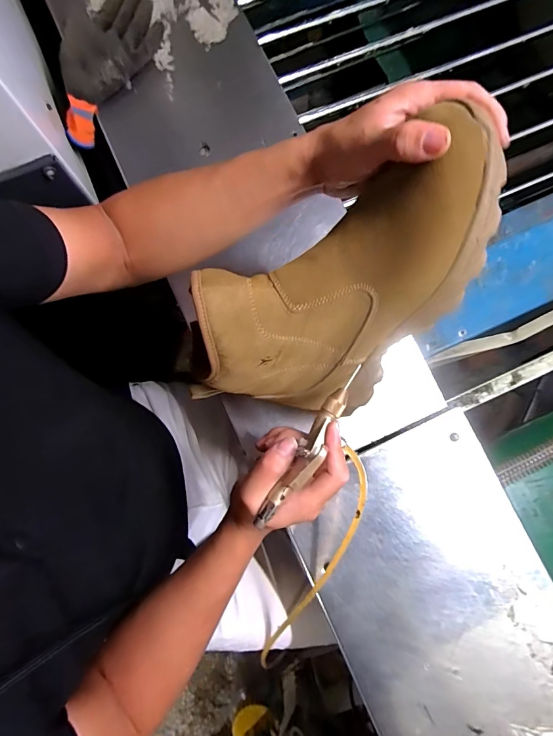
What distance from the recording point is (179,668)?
33.6 centimetres

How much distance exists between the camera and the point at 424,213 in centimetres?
25.2

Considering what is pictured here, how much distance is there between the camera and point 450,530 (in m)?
0.424

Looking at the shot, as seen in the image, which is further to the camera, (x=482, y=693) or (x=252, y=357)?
(x=482, y=693)

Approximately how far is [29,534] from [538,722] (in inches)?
20.62

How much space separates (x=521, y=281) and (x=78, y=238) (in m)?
0.504

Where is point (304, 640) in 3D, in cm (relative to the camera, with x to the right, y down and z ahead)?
(3.7, 36.6, 51.2)

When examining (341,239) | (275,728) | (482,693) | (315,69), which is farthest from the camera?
(275,728)

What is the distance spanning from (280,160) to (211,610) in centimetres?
39.7

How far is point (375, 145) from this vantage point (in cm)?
25.3

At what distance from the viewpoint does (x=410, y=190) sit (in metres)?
0.253

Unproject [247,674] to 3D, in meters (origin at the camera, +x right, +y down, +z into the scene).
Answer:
(-0.080, 0.846, 1.051)

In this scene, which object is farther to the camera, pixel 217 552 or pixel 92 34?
pixel 92 34

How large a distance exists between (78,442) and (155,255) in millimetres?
184

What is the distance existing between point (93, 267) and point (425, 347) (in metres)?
0.373

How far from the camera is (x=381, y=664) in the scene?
39.6cm

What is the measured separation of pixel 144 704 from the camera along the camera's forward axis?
1.051ft

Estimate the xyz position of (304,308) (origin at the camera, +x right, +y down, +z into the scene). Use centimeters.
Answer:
(2.1, -4.5, 29.2)

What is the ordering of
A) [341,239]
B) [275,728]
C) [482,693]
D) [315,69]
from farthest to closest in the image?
[275,728] > [315,69] > [482,693] > [341,239]

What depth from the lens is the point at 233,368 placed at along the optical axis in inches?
12.17

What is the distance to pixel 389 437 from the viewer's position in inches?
17.34

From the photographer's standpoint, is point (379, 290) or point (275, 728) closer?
point (379, 290)

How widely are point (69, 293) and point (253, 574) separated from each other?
15.62 inches
